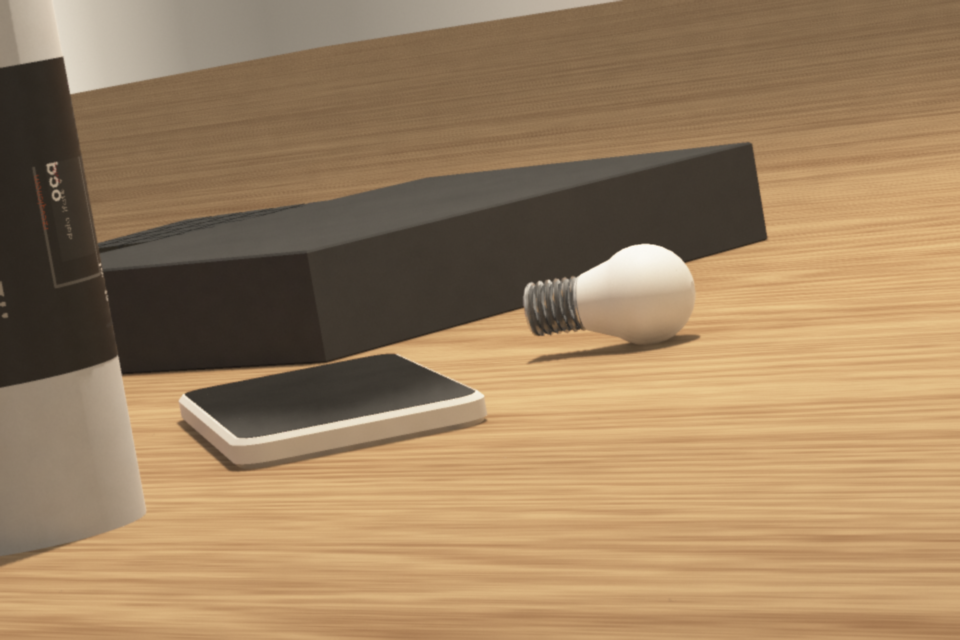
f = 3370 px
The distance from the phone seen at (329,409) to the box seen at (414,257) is 22.6 centimeters.
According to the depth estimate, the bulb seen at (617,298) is 99.4 centimeters from the camera.
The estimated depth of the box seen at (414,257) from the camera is 113.7 centimeters.
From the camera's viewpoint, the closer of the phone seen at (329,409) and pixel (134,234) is the phone seen at (329,409).
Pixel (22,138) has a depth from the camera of 80.6 centimeters.
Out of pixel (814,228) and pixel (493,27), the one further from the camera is pixel (493,27).
